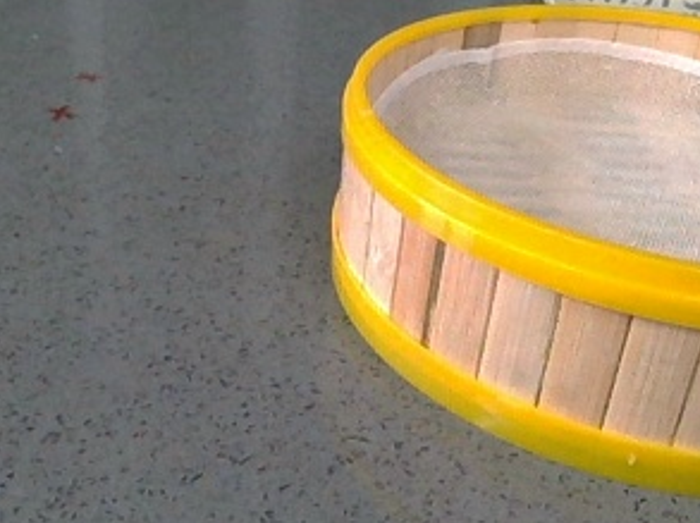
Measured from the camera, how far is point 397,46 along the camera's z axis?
35.7 cm

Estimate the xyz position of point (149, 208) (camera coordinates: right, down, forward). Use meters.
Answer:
(-0.078, -0.020, 0.368)

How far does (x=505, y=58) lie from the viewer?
402 millimetres

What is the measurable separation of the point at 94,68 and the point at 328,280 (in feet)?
0.770

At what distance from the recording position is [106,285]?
320 mm

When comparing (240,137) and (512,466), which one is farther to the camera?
(240,137)

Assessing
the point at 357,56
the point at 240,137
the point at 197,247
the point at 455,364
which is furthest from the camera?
the point at 357,56

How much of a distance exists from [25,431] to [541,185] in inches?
7.69

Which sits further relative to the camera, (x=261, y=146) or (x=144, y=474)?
(x=261, y=146)

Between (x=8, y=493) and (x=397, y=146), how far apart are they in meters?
0.140

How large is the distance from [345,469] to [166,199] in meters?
0.164

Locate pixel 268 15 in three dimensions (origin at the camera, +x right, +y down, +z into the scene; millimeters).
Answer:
(-52, -156, 605)

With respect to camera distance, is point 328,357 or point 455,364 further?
point 328,357

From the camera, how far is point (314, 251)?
0.350m

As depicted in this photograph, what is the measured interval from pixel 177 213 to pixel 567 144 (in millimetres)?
154

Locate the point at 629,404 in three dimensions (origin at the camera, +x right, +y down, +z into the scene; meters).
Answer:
(0.071, 0.037, 0.247)

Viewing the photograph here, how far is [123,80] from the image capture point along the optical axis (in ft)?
1.593

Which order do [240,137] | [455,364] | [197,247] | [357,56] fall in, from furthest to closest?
1. [357,56]
2. [240,137]
3. [197,247]
4. [455,364]

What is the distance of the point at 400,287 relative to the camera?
27.8cm

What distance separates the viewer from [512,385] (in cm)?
26.0

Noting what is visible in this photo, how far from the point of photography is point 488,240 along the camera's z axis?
24.5 cm

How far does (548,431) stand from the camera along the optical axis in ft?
0.843

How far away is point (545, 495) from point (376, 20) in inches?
16.83
